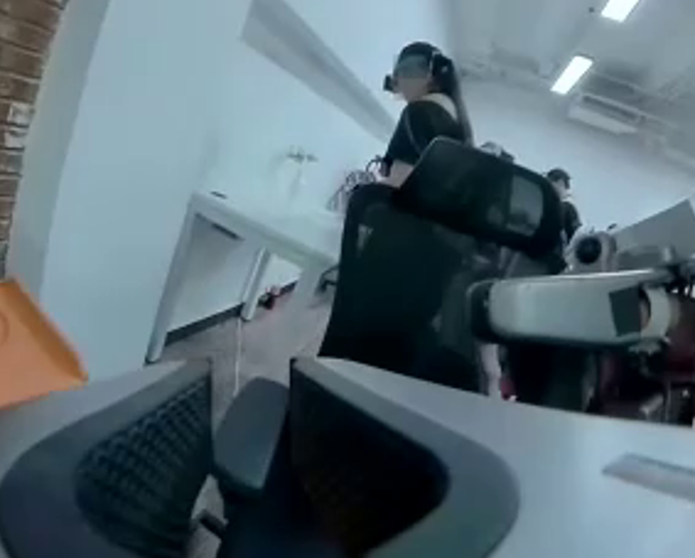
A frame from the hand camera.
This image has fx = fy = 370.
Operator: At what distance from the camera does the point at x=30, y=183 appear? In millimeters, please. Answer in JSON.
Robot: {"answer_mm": 409}
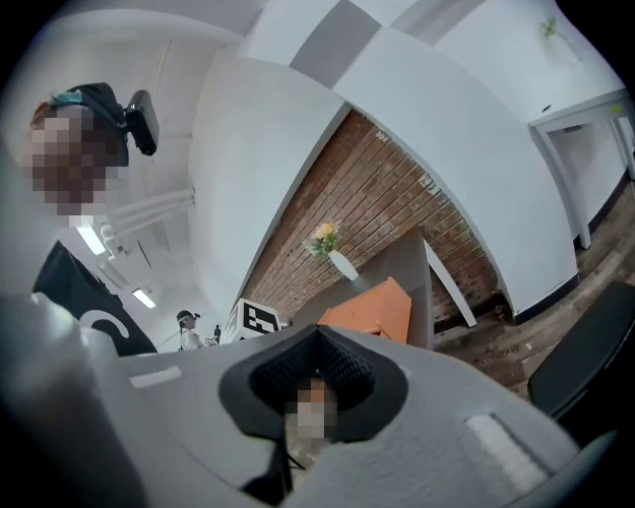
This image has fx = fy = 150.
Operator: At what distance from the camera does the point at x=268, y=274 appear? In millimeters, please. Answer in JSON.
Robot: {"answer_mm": 1098}
